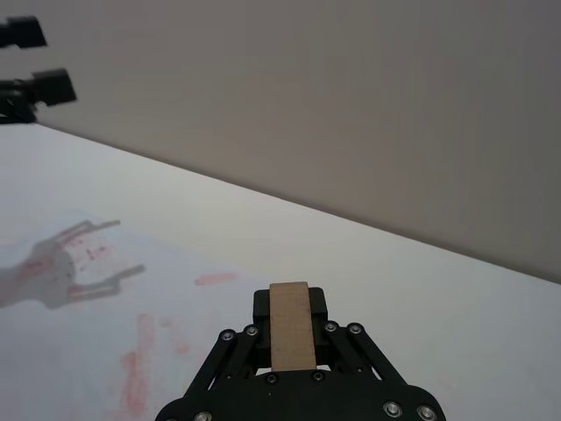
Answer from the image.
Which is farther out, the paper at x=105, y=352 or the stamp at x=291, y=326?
paper
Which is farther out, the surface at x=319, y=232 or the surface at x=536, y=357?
surface at x=319, y=232
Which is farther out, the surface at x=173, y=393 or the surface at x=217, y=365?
surface at x=173, y=393
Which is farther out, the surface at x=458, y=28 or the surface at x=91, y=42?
surface at x=91, y=42
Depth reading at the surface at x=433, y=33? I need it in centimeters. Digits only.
31.3
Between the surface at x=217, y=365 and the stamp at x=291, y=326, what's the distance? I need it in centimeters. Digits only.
3.3
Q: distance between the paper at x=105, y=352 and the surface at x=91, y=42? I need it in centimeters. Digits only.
40.6
